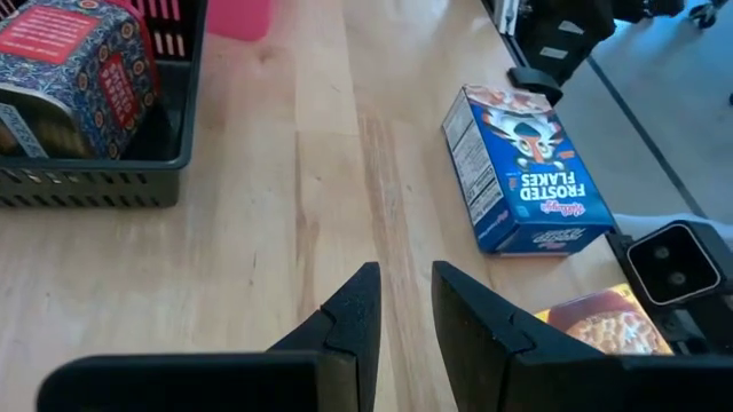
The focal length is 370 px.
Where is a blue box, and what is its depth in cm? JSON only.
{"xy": [538, 211], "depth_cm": 21.7}
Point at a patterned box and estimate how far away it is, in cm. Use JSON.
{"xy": [77, 63], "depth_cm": 15.9}
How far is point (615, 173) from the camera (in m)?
1.726
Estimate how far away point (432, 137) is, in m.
0.292
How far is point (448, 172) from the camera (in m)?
0.275
